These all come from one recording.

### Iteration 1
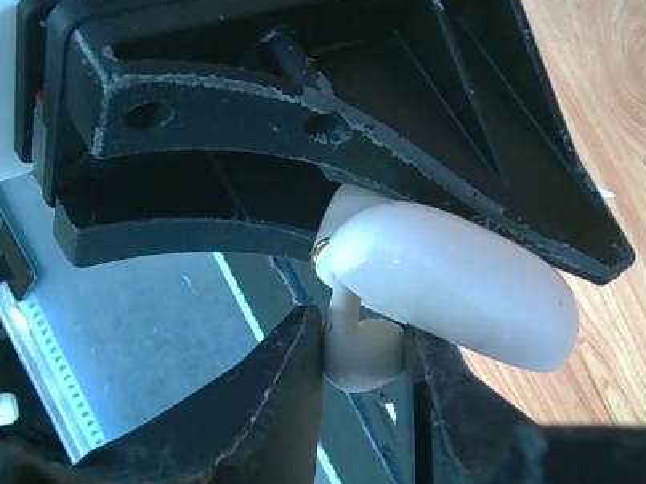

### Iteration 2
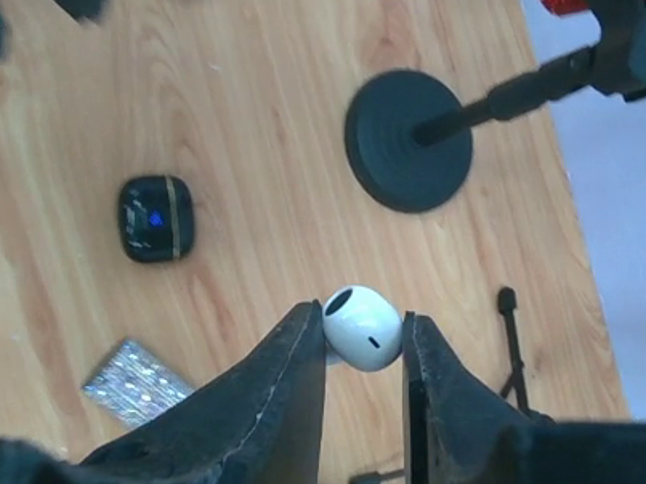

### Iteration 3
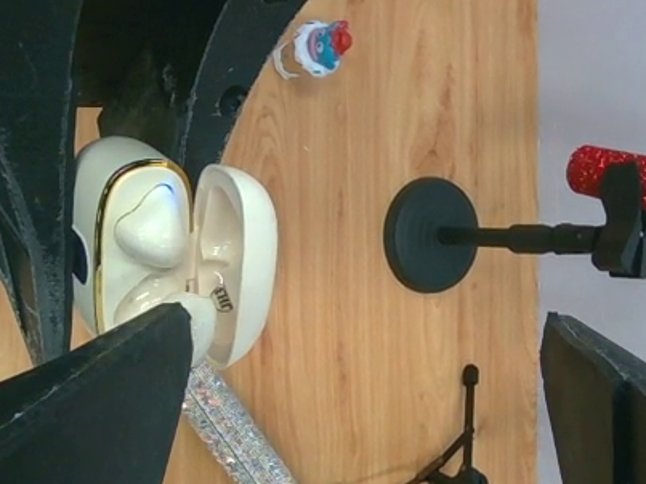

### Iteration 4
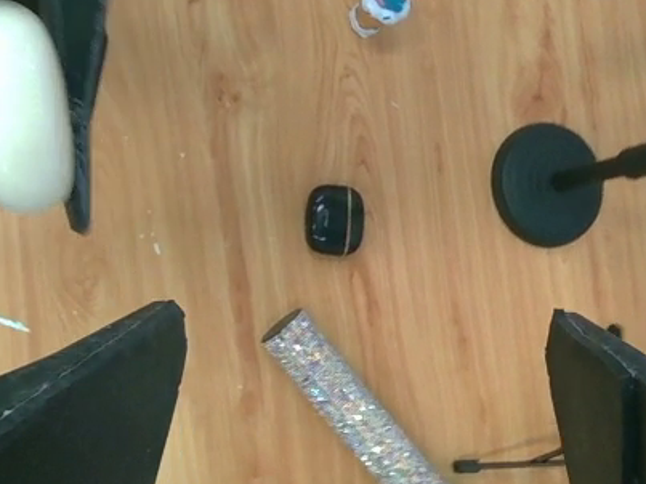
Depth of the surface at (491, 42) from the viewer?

around 593 millimetres

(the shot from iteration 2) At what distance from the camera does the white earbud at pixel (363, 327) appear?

around 141 millimetres

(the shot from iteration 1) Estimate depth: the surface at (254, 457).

around 73 millimetres

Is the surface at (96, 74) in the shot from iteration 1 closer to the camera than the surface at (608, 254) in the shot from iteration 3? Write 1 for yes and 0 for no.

1

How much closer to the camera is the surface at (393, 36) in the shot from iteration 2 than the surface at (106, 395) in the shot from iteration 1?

189 millimetres

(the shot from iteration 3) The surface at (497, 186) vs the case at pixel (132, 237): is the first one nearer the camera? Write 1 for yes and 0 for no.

0

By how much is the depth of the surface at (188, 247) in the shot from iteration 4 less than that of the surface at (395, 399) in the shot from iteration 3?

134 millimetres

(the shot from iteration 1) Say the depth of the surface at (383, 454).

around 449 millimetres

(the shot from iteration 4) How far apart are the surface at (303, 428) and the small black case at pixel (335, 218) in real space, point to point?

around 160 millimetres

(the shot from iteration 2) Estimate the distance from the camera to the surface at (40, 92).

around 419 millimetres

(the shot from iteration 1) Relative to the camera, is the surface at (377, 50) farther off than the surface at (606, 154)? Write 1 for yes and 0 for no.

0

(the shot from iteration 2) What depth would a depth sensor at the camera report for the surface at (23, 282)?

around 404 millimetres

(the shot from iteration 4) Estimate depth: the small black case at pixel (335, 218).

around 516 millimetres

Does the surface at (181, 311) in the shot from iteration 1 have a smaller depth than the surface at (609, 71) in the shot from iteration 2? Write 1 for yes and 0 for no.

0

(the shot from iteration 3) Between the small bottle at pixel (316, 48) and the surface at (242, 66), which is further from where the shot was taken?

the small bottle at pixel (316, 48)

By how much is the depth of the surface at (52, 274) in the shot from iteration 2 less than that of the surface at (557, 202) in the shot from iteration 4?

171 millimetres

